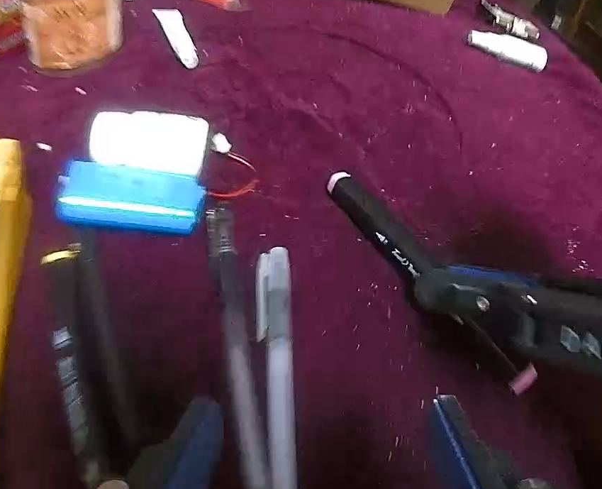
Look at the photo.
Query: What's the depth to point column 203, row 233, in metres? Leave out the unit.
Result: 0.212
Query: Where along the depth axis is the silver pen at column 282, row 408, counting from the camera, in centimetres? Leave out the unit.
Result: 15.9
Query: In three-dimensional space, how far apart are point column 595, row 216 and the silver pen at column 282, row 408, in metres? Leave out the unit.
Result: 0.284
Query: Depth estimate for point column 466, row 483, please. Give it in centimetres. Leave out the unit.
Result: 7.3
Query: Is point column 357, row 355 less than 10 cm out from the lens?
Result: no
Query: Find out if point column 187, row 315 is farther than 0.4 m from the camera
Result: no
